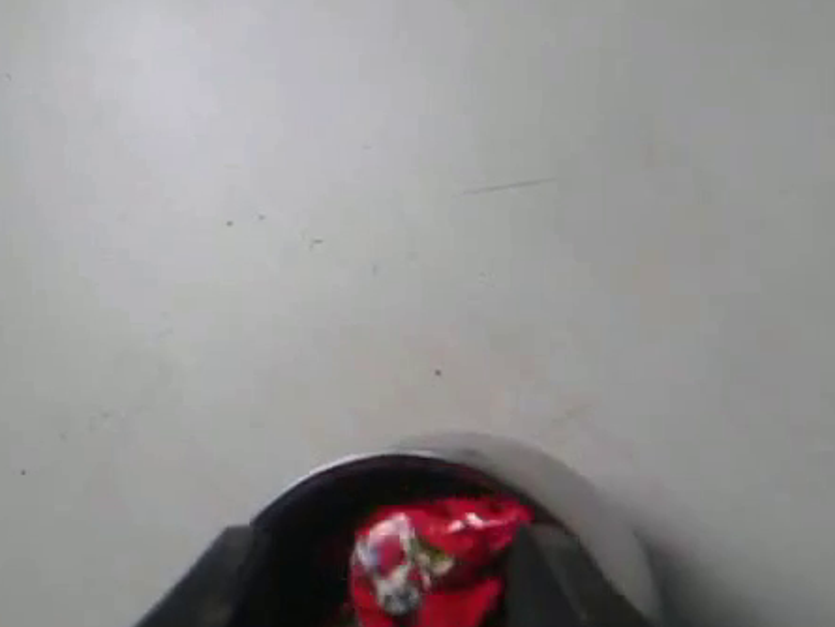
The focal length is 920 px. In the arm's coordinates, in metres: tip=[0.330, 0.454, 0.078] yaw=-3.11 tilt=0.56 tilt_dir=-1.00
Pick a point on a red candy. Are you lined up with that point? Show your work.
Red candy: at (428, 564)
Spot straight below the gripper: (431, 573)
Offset right in the picture ~ 0.000 m
Offset up in the picture ~ 0.001 m
Picture right, in the arm's axes = (cos(yaw), sin(yaw)) = (cos(-3.11), sin(-3.11)) = (-1.000, -0.032)
Picture up, in the arm's axes = (-sin(yaw), cos(yaw)) = (0.032, -1.000)
Move = offset right * picture right + offset up * picture up = 0.000 * (-1.000, -0.032) + 0.001 * (0.032, -1.000) = (0.000, -0.001) m
Target = tip + move = (0.330, 0.454) + (0.000, -0.001) = (0.330, 0.453) m
Distance to move = sqrt(0.000**2 + (-0.001)**2) = 0.001 m
Lined up (within 0.02 m)? 0.001 < 0.02, so yes
